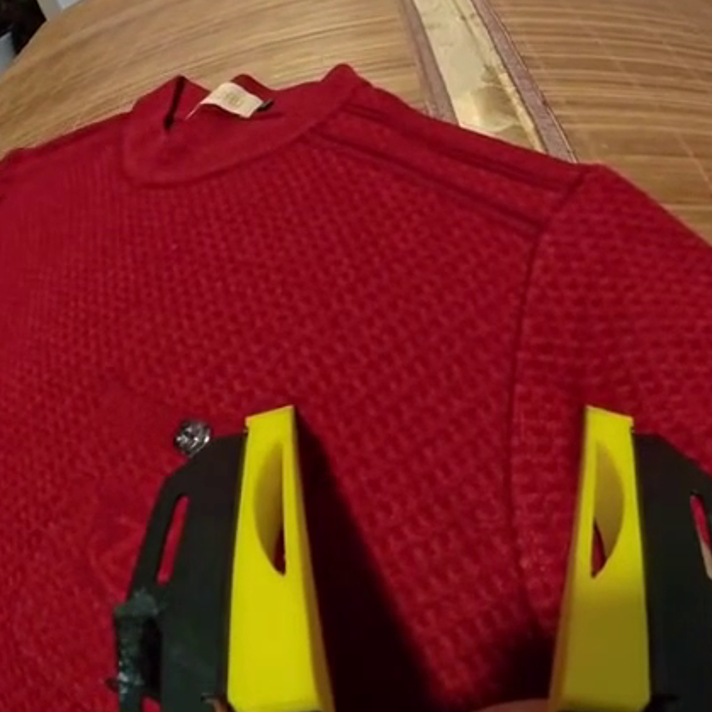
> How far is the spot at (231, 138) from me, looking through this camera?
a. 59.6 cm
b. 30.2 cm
b
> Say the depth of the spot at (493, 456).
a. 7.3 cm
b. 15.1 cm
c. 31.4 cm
b
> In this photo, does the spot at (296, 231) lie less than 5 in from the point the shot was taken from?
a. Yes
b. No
b
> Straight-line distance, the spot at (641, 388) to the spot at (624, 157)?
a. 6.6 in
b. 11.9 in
a
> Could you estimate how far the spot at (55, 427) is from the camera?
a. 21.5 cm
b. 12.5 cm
a
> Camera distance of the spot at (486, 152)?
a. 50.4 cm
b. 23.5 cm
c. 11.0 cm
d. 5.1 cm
b
